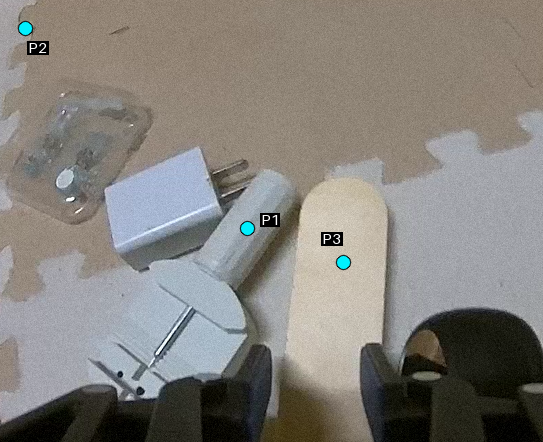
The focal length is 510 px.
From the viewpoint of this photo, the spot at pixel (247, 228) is 191 mm away.
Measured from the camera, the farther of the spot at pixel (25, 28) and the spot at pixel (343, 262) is the spot at pixel (25, 28).
